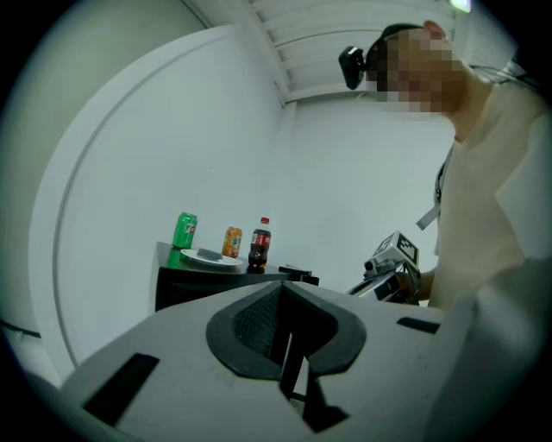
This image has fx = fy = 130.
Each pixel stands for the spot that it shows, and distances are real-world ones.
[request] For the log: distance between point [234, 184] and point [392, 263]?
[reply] Point [234, 184] and point [392, 263] sit about 74.2 cm from each other.
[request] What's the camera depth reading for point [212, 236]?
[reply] The range from the camera to point [212, 236] is 59.3 cm.
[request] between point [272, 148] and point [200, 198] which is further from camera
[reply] In terms of distance to the camera, between point [272, 148] and point [200, 198] the larger belongs to point [272, 148].
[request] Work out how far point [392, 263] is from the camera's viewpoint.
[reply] The estimated depth of point [392, 263] from the camera is 16.9 cm.
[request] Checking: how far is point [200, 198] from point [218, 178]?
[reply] Measured point to point, point [200, 198] and point [218, 178] are 14.8 cm apart.
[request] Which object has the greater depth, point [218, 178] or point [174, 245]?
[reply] In this photo, of point [218, 178] and point [174, 245], the more distant one is point [218, 178].
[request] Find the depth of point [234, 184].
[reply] In this image, the depth of point [234, 184] is roughly 70.1 cm.
